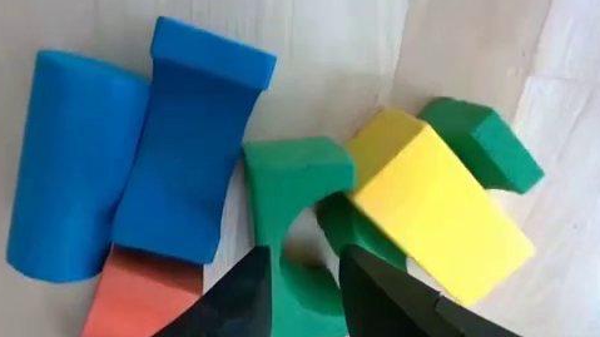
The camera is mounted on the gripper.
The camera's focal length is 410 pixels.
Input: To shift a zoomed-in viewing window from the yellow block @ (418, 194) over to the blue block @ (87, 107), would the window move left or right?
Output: Left
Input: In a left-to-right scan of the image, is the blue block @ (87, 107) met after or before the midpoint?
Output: Before
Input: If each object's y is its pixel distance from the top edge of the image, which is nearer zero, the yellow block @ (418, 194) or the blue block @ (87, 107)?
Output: The blue block
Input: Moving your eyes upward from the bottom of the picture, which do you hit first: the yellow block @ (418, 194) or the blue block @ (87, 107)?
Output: The yellow block
